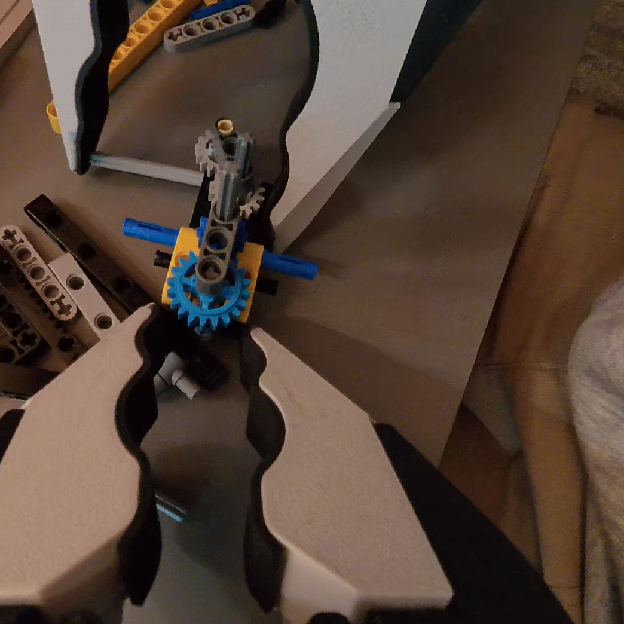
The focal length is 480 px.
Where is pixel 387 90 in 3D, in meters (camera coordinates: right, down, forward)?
(0.014, -0.048, 0.121)

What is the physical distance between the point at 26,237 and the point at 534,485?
213 millimetres

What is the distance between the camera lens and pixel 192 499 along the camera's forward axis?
135 mm

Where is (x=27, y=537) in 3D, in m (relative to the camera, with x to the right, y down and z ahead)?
(-0.042, 0.033, 0.060)

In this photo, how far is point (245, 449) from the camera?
0.145 meters

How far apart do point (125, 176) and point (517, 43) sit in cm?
17.7

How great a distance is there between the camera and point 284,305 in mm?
168

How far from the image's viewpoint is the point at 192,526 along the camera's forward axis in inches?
5.20

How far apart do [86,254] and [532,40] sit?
0.689 feet

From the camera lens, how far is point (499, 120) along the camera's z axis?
0.224 metres

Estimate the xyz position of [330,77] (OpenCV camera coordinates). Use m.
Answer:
(0.002, -0.052, 0.120)

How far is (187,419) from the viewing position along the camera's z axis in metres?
0.144

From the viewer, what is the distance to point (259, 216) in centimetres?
15.5

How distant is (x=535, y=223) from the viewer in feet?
0.866

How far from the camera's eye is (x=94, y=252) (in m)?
0.150
